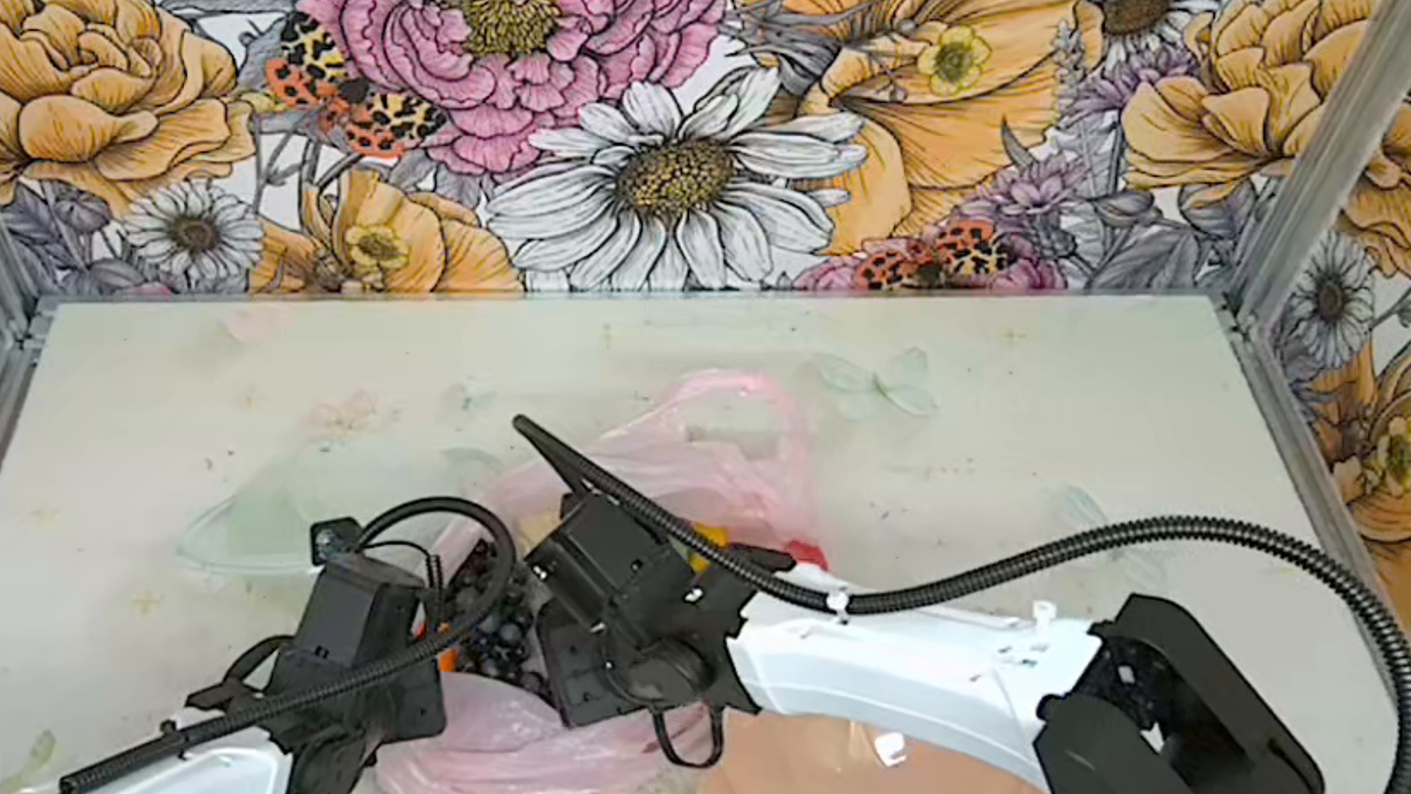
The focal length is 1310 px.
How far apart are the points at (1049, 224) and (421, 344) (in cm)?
59.8
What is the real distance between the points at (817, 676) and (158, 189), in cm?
81.3
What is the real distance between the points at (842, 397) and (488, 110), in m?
0.40
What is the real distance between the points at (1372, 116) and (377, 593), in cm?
93.6
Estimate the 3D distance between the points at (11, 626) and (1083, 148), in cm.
98.6
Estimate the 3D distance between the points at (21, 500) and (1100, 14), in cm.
98.2
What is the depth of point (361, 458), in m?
1.13
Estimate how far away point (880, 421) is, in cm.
116.4
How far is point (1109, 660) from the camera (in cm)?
54.5
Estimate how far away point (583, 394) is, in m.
1.18
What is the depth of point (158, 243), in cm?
123.0
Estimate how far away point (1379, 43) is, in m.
1.05
